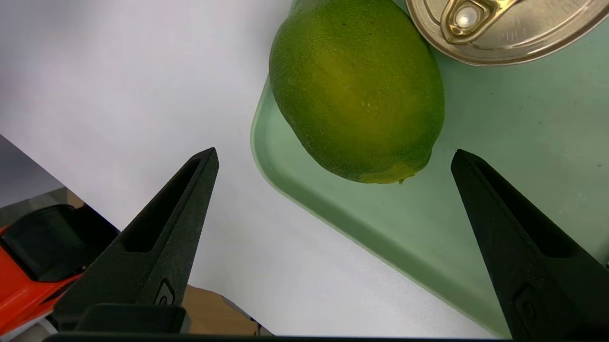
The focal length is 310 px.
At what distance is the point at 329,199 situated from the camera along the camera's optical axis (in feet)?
0.642

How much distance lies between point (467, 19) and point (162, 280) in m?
0.125

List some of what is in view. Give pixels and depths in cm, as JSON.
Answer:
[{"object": "white counter", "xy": [118, 80], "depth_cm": 24.6}, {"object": "green citrus fruit", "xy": [357, 90], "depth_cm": 10.1}, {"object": "pale green tray", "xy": [437, 231], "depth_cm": 17.2}, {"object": "tin can", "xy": [504, 28], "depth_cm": 10.3}]

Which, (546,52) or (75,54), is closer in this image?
(546,52)

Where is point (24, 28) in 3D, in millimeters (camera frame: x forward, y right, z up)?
(277, -255, 130)

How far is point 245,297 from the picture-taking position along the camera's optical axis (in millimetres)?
270

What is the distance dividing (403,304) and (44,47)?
364 mm

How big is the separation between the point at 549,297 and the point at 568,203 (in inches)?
3.99

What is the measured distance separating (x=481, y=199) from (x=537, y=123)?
0.069 meters

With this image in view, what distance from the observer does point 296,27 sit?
0.104 meters

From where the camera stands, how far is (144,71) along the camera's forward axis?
23.0 cm

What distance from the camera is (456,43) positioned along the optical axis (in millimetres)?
110

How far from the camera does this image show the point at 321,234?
0.210m

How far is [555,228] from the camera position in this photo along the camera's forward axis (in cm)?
7.9

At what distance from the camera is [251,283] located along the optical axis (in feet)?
0.850

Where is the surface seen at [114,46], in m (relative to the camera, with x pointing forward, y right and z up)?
(0.236, -0.149, 0.097)

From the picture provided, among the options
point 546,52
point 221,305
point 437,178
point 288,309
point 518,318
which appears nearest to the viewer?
point 518,318

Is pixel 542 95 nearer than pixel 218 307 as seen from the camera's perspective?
Yes
